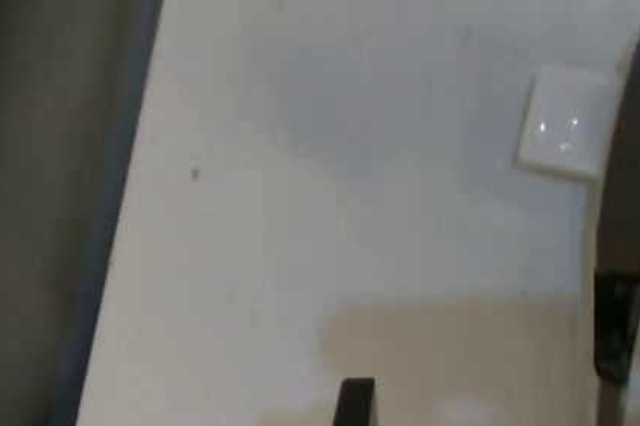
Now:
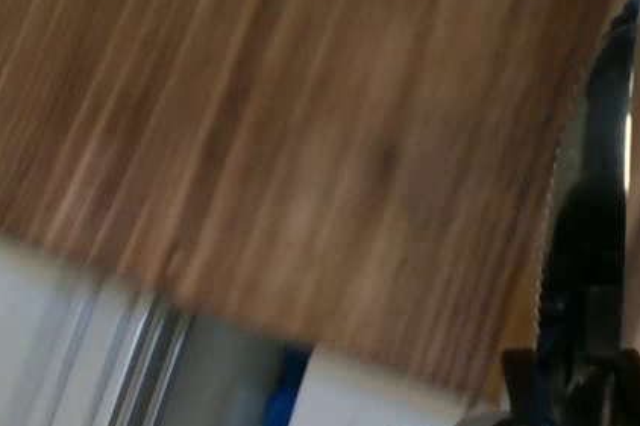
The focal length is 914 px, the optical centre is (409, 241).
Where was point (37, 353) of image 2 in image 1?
out of view
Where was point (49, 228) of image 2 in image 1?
out of view
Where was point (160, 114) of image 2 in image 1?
out of view
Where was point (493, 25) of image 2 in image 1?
out of view
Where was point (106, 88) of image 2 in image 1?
out of view
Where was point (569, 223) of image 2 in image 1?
moved
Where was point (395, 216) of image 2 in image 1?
out of view
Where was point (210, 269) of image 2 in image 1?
out of view
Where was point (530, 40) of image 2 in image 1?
out of view
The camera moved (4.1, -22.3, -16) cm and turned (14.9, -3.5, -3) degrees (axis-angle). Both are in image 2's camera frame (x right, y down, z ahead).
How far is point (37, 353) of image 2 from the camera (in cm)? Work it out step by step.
Match in image 1: out of view, so can't triangulate
Depth: about 59.2 cm
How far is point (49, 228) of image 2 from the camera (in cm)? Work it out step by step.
Match in image 1: out of view, so can't triangulate
Depth: about 46.4 cm
